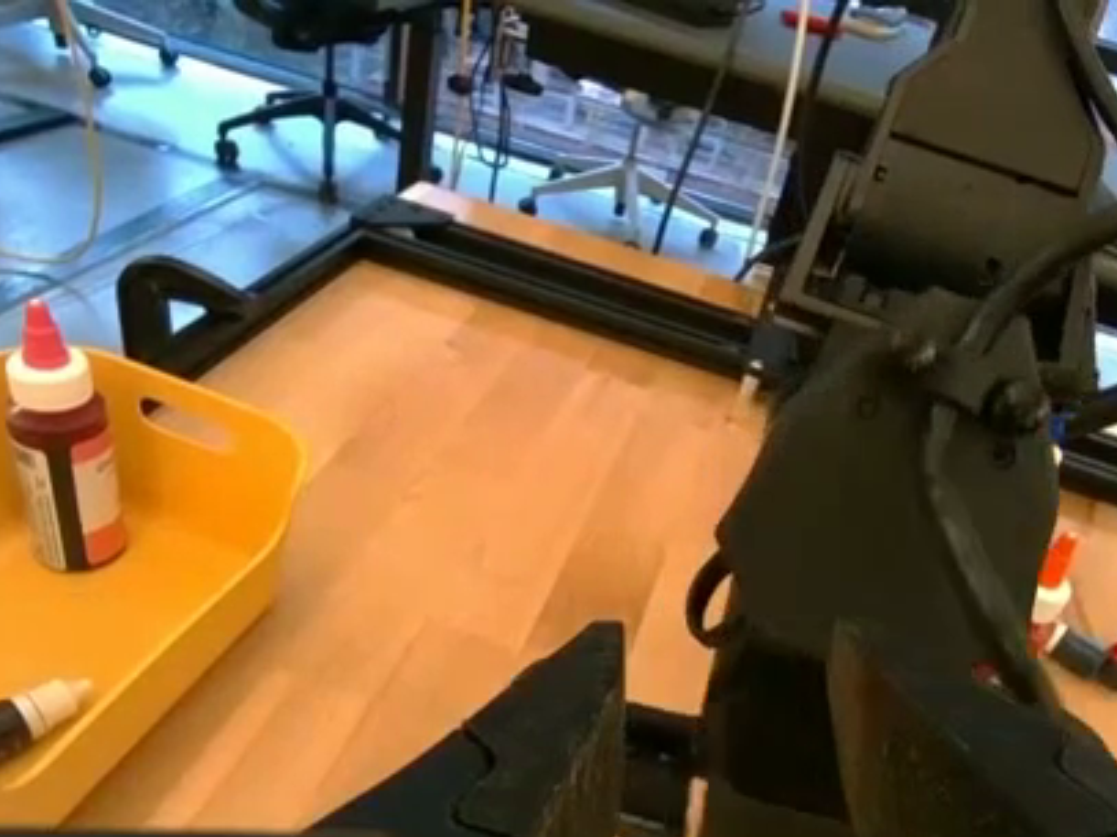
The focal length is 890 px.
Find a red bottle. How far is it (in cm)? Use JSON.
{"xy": [59, 443], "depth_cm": 34.9}
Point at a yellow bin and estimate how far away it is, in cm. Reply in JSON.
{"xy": [196, 629], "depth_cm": 31.8}
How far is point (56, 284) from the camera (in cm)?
208.2
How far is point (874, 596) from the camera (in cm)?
17.7
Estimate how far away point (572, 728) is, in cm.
7.4
